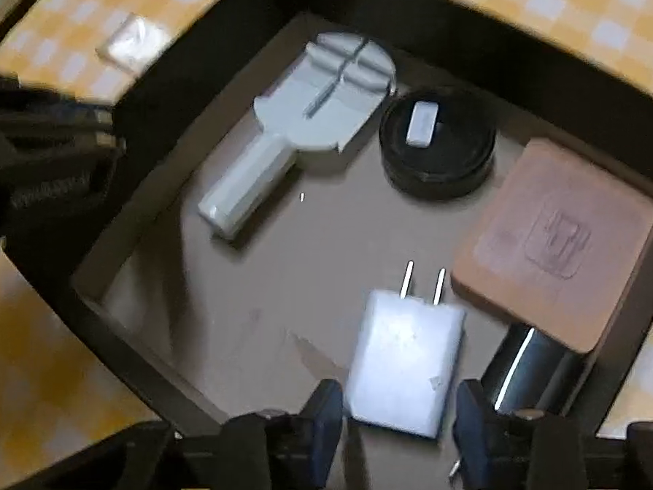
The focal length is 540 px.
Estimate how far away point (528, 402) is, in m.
0.18
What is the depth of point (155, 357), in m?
0.21
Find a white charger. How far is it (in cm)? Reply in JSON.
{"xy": [405, 363], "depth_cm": 18.6}
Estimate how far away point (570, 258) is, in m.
0.20
